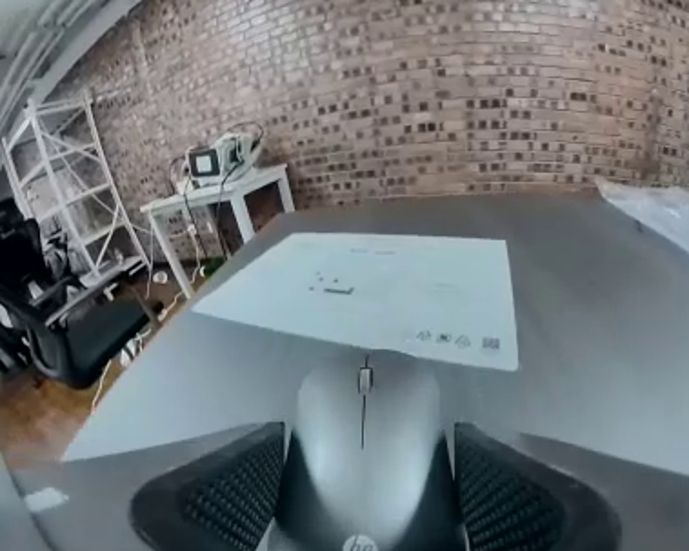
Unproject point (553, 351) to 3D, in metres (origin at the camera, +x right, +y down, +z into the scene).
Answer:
(0.142, 0.051, 0.151)

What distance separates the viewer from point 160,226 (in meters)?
1.671

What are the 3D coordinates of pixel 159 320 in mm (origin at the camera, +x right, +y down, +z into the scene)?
(-805, 186, 1070)

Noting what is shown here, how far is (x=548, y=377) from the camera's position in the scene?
0.137 m

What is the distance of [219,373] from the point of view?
0.644 feet

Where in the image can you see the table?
[664, 380]

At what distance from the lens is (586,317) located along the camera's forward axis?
0.169m

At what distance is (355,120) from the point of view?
60.15 inches

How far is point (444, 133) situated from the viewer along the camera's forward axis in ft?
4.663

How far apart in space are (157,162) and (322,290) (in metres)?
2.598

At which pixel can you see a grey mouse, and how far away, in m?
(359, 451), 0.082 m

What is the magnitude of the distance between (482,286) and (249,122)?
195.6cm

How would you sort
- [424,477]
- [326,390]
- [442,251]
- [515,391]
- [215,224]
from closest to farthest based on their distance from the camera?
1. [424,477]
2. [326,390]
3. [515,391]
4. [442,251]
5. [215,224]

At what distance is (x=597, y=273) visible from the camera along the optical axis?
0.698ft

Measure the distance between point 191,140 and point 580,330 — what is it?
2436 millimetres

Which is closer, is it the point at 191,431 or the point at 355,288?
the point at 191,431

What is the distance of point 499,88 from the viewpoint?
1.203 m

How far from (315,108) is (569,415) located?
1.838 metres

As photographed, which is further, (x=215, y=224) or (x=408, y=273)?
(x=215, y=224)
